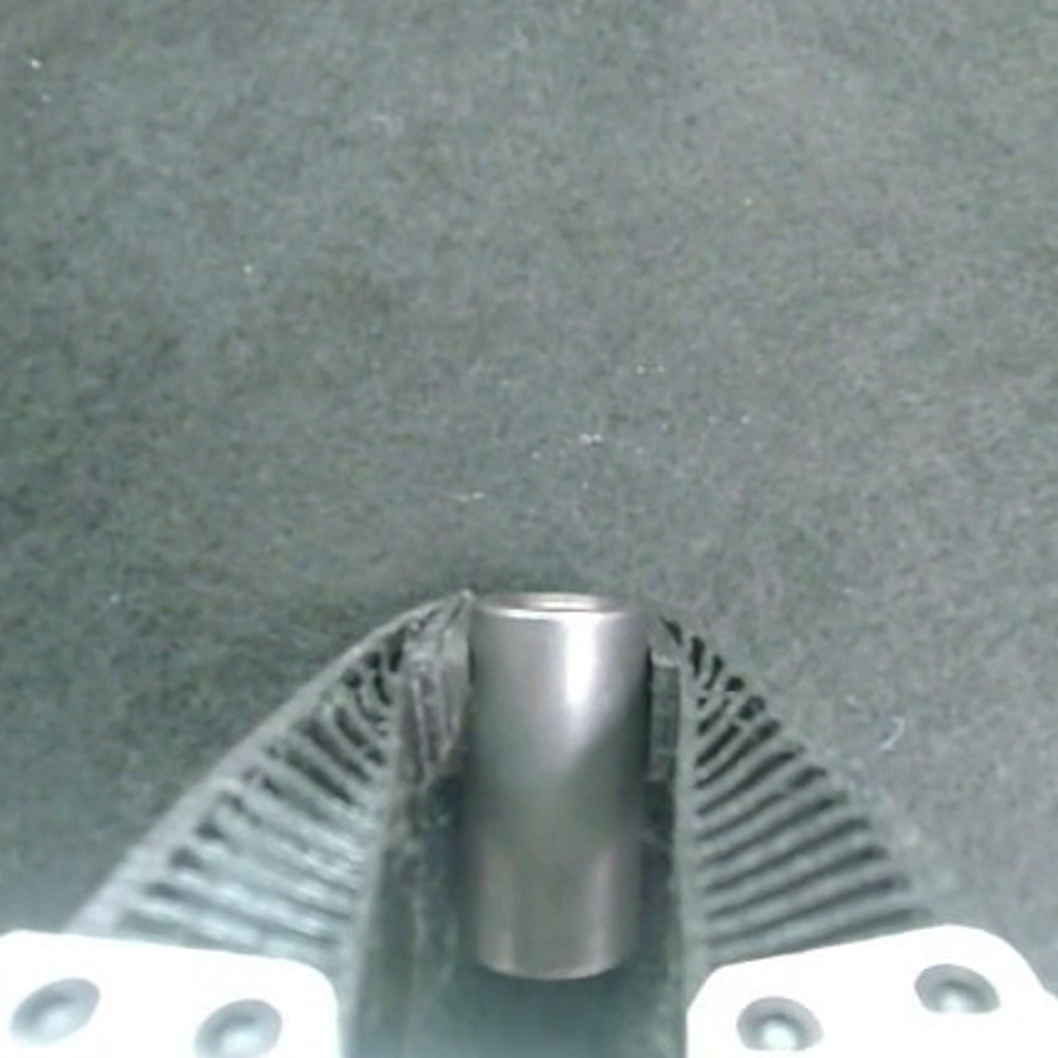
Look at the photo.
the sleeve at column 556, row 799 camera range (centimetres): 10.9
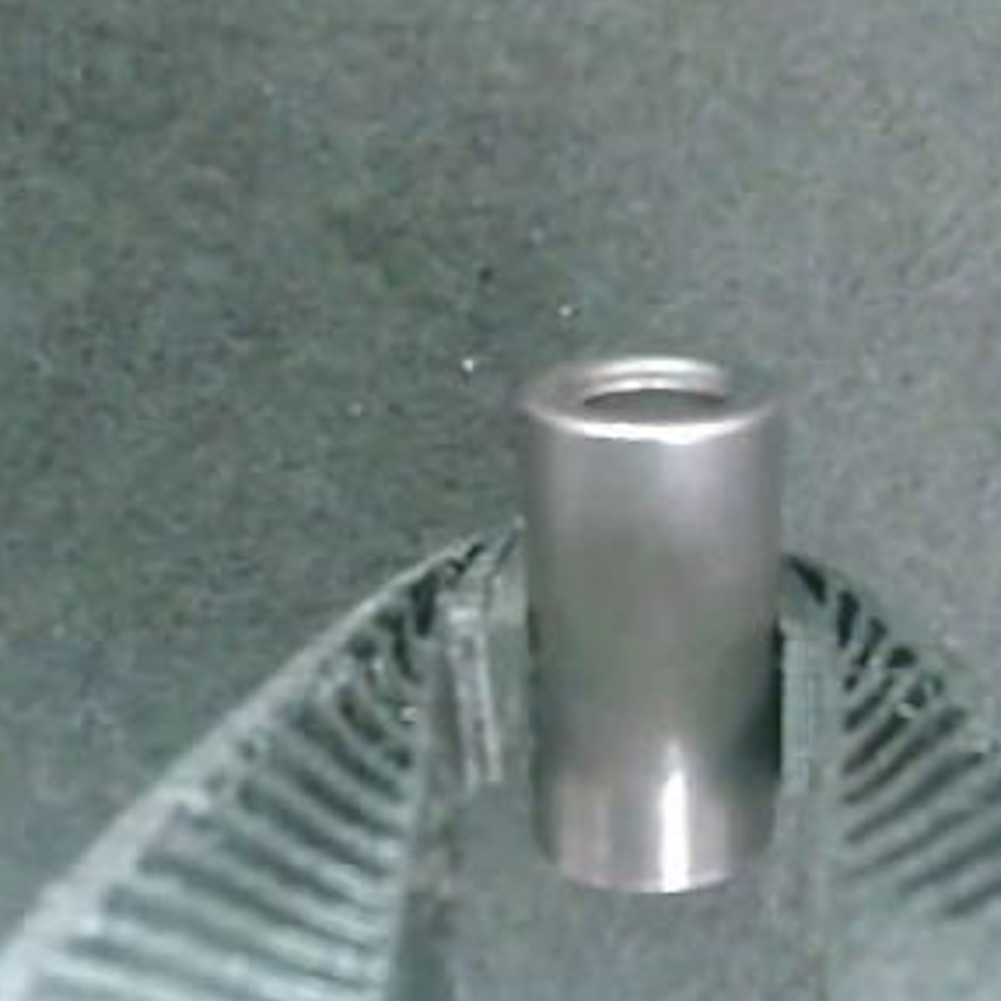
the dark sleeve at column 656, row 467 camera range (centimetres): 10.7
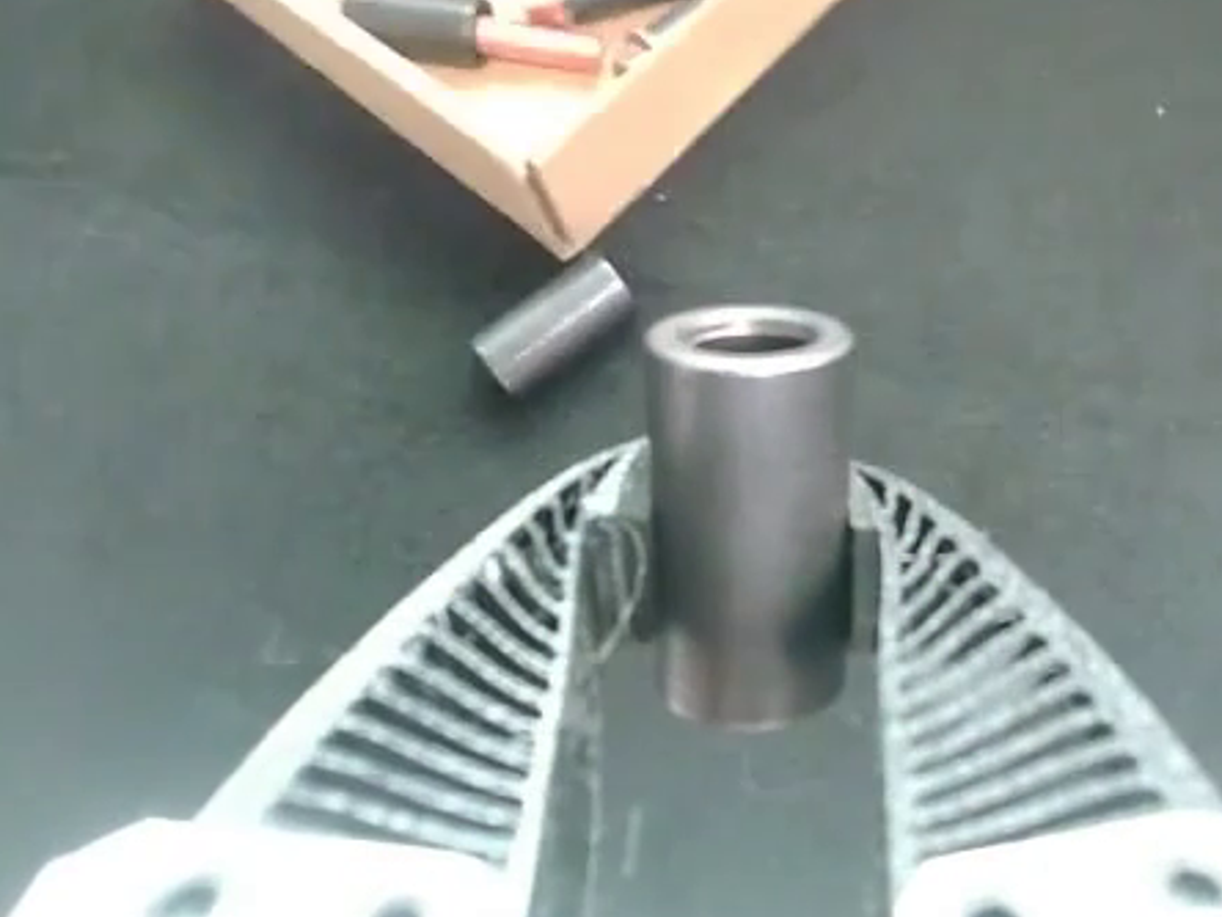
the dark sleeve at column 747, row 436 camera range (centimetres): 11.0
